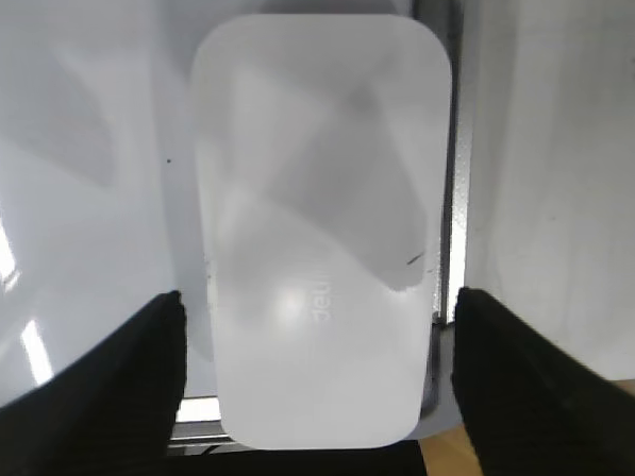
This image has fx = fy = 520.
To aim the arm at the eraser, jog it 1 millimeter right and 10 millimeters up.
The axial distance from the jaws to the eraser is 30 millimeters.
